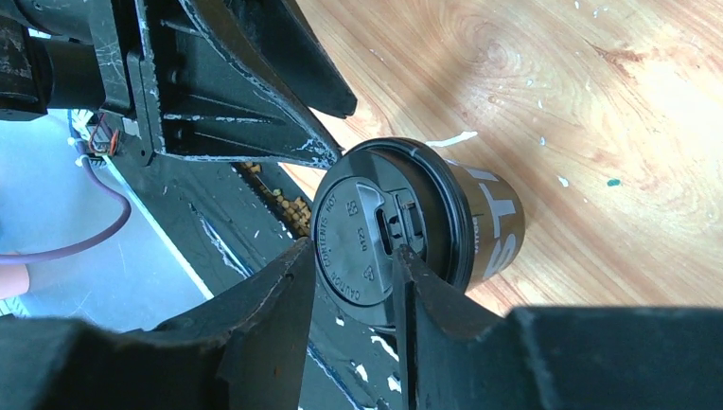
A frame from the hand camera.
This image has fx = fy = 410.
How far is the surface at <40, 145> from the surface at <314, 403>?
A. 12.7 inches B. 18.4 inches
B
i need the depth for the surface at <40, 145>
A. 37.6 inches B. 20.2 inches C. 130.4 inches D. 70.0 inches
B
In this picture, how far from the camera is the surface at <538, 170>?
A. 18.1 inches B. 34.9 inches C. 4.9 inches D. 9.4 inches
D
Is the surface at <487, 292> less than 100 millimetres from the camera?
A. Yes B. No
B
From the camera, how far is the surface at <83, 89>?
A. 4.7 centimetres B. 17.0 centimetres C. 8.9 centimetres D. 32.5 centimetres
B
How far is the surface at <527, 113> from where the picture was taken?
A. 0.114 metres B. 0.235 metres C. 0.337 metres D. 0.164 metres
B
